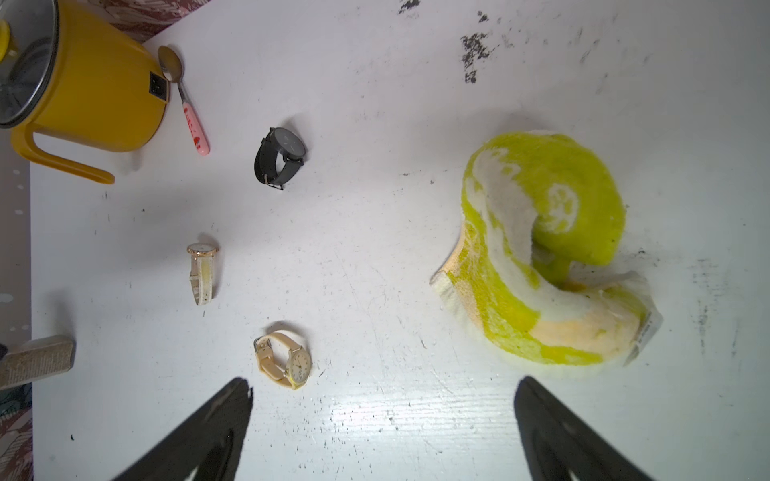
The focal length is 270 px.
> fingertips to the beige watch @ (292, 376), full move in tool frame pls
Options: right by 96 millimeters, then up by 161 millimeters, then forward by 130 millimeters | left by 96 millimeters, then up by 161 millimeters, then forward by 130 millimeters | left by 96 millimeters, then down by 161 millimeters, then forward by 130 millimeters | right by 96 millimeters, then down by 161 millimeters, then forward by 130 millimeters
left by 96 millimeters, then down by 161 millimeters, then forward by 130 millimeters
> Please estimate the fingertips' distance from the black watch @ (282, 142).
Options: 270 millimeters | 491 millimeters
270 millimeters
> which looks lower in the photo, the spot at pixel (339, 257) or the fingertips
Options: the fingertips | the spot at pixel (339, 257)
the fingertips
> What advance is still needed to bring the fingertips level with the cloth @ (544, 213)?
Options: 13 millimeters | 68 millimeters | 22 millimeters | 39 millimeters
68 millimeters
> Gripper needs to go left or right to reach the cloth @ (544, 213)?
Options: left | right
right
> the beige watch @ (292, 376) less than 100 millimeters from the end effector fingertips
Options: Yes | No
No
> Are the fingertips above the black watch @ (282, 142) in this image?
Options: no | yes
no
